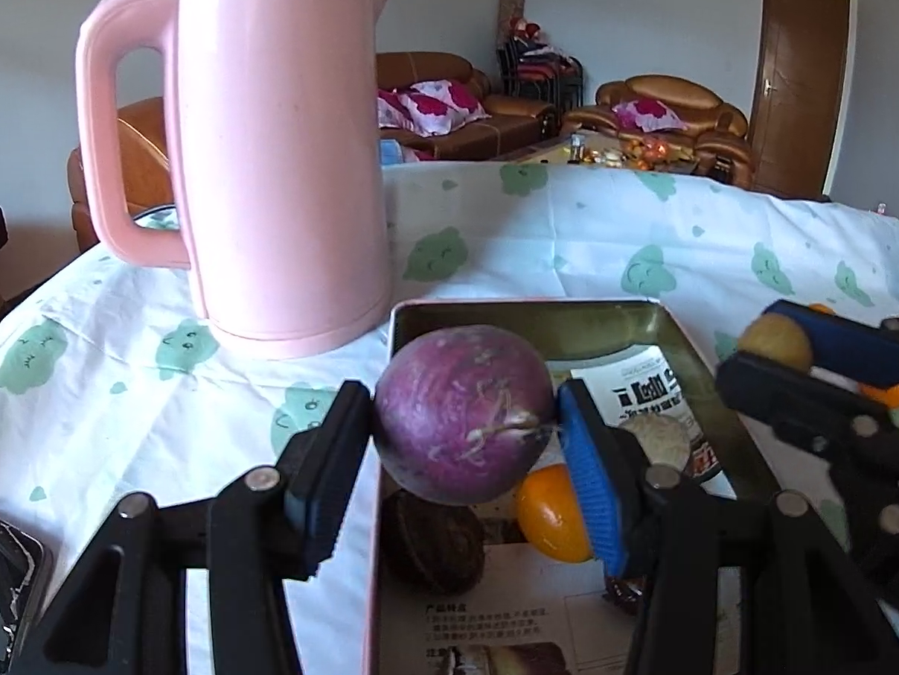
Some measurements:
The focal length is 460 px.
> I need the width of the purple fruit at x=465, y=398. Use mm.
Approx. 44 mm.
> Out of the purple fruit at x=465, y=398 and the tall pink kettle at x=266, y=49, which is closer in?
The purple fruit.
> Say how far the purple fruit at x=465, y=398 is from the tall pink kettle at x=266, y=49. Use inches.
Approx. 7.4 in.
